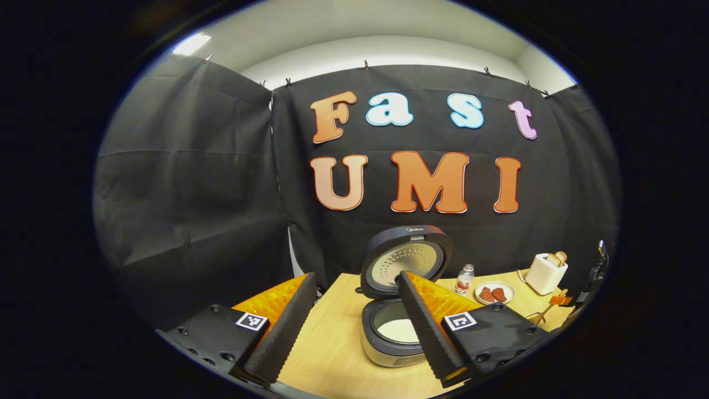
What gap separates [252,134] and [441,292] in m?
1.079

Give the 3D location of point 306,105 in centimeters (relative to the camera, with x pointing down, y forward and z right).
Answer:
(-65.5, 88.8, -28.8)

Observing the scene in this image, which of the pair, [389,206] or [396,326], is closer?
[396,326]

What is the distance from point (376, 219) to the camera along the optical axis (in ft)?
2.868

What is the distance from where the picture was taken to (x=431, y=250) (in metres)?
0.375

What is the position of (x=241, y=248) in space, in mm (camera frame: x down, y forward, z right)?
(250, 677, -530)

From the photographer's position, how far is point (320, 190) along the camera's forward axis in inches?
37.37

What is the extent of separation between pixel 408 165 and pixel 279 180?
74.2 centimetres

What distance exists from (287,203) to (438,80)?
1.210 metres

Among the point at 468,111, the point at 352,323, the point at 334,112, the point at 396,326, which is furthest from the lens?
the point at 334,112

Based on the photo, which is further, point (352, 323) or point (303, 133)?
point (303, 133)

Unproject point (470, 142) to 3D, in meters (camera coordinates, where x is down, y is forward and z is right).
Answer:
(-0.320, 0.667, 0.552)

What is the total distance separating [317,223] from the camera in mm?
1047

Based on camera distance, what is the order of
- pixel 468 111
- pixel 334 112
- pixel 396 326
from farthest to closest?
pixel 334 112 → pixel 468 111 → pixel 396 326

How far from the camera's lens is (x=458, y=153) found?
695 millimetres

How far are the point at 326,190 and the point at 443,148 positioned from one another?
64.6cm

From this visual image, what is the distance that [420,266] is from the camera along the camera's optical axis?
1.330 feet

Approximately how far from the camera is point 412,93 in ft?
2.363

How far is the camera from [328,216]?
978 millimetres

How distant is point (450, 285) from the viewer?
0.664 meters

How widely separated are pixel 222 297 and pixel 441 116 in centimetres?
139.9

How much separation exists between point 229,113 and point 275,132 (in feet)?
1.181
